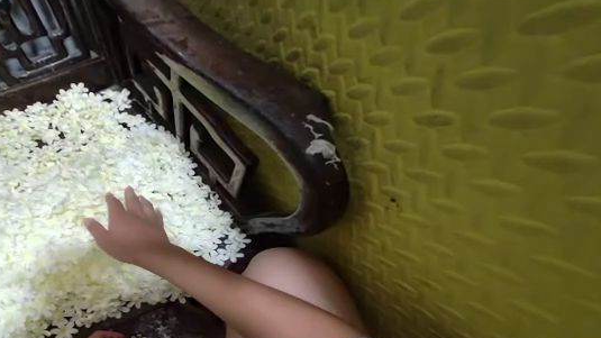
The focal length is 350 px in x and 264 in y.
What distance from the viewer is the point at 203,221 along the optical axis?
0.489 m

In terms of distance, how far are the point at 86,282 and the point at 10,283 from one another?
9.5 cm

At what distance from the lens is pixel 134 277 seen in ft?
1.266

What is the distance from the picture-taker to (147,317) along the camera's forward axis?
0.668 meters

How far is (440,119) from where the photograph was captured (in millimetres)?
249

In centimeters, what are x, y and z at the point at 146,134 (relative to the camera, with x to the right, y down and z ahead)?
(-21.3, -7.5, 51.2)

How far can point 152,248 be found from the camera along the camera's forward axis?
0.324m

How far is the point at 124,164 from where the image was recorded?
0.437m

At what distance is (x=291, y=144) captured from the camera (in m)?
0.302

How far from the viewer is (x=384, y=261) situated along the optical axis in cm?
35.1

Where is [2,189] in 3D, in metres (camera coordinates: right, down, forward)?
(-0.397, 0.015, 0.403)

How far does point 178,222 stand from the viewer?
0.477m

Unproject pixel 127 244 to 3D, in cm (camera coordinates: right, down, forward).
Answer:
(-16.4, 9.2, 32.2)

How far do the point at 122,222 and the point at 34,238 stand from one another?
4.02 inches

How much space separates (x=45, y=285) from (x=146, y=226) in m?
0.155
